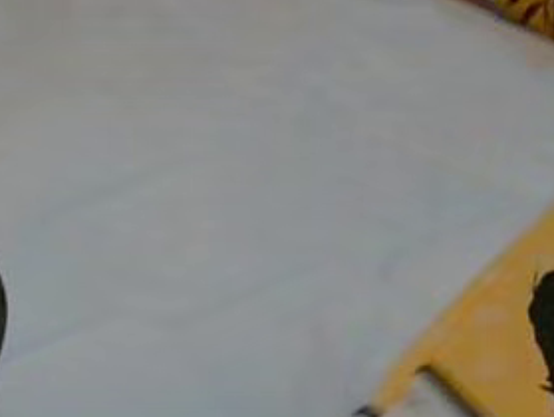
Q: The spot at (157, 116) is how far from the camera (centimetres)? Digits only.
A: 54.3
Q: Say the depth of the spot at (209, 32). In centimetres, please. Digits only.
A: 64.9
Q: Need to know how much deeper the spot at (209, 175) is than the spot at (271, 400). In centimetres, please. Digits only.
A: 13.0
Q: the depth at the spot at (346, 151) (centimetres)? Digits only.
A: 50.3
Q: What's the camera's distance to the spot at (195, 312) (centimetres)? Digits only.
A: 39.2
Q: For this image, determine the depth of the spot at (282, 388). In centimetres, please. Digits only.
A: 36.0
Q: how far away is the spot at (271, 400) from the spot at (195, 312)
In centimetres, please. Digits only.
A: 6.2
